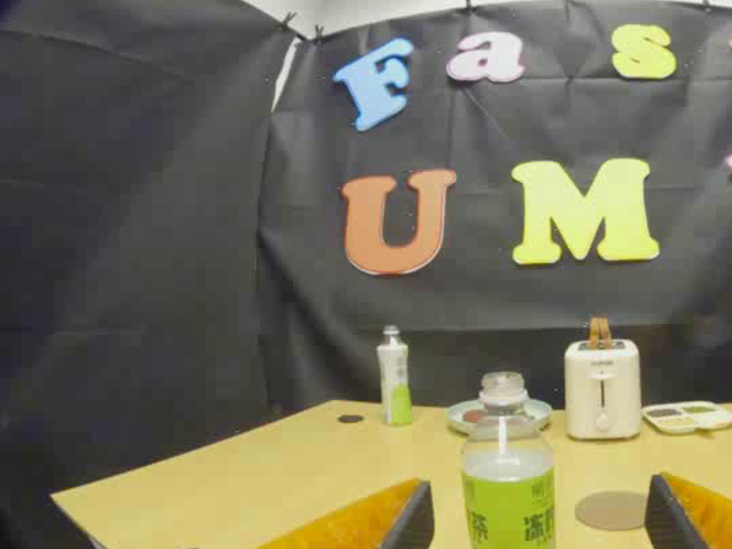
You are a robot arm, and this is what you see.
The Euclidean distance from the bottle at x=509, y=492 to the table at x=263, y=479 measures 43.8cm.
Between the spot at pixel x=656, y=369 and the table at x=263, y=479, the object deeper in the scene is the spot at pixel x=656, y=369.
The direct distance between the spot at pixel x=656, y=369 and the spot at pixel x=621, y=186 works out to 50.2cm.
From the lens, the bottle at x=509, y=492 is about 21.3cm away.
The distance between the lens and the spot at pixel x=602, y=195 is 89.5cm.
